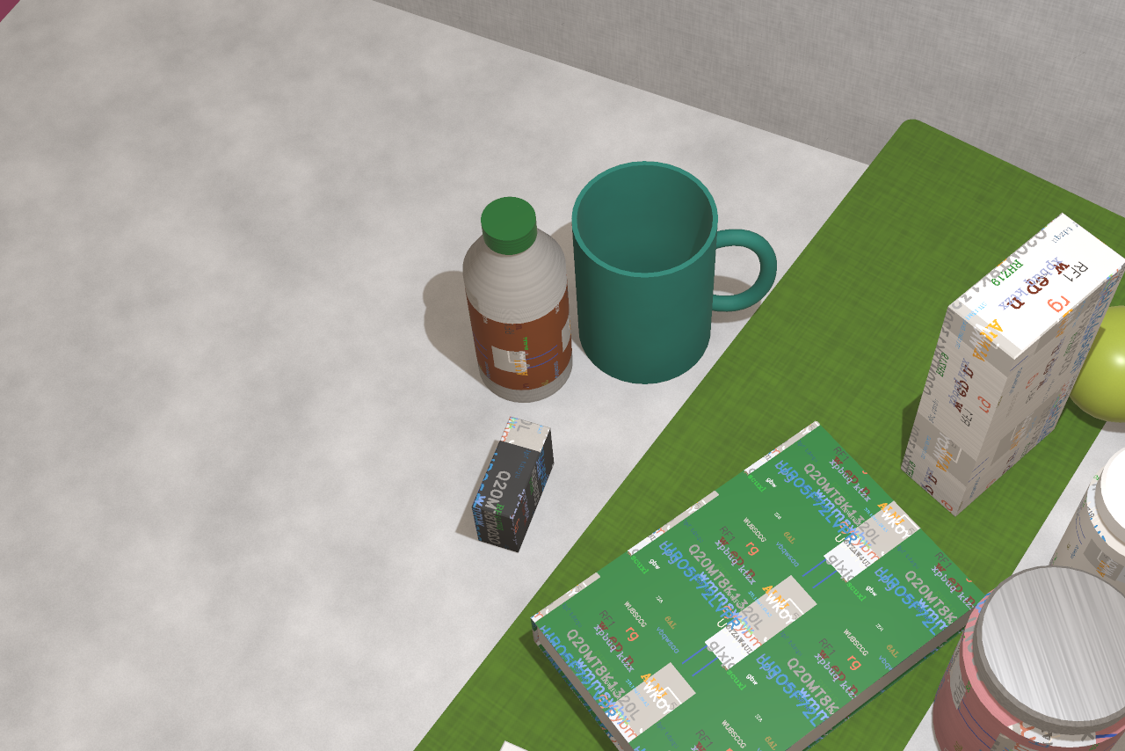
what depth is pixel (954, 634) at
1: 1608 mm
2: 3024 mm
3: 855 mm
3
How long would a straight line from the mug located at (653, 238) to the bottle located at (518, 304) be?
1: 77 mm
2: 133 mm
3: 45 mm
2
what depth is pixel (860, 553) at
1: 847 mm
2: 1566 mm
1
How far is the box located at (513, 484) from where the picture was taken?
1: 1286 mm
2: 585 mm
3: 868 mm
3
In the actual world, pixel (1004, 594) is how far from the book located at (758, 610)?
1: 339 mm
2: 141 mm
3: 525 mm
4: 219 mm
2
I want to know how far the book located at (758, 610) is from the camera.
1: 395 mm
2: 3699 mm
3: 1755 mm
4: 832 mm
4
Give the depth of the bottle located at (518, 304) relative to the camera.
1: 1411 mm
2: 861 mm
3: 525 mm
2
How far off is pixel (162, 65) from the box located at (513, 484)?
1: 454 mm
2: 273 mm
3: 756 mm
1
